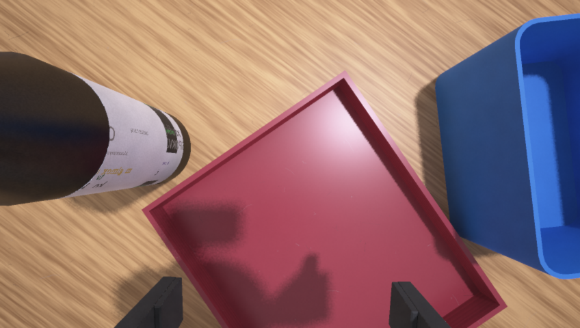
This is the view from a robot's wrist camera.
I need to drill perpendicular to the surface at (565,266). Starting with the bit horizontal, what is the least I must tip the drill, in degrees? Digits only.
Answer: 0
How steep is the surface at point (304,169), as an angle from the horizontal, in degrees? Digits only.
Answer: 0
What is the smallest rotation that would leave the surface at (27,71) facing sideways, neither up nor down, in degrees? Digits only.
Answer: 27
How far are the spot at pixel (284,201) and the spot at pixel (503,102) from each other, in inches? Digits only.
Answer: 5.9
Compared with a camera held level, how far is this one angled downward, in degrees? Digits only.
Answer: 90
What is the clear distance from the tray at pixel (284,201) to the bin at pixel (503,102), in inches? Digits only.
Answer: 0.3
